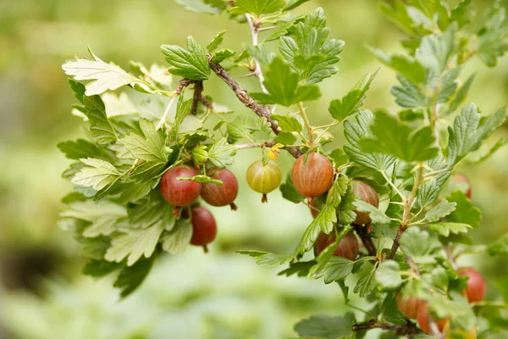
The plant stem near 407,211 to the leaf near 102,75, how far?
Looks like 13.1cm.

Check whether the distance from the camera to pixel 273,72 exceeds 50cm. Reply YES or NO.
NO.

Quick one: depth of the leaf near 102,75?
It's roughly 30.0cm from the lens.

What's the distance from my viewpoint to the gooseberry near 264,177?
Its depth is about 31.2cm.

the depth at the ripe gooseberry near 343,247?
Depth: 30.3cm.

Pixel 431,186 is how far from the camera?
Around 28.9cm.

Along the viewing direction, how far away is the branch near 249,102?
Around 30.3cm.

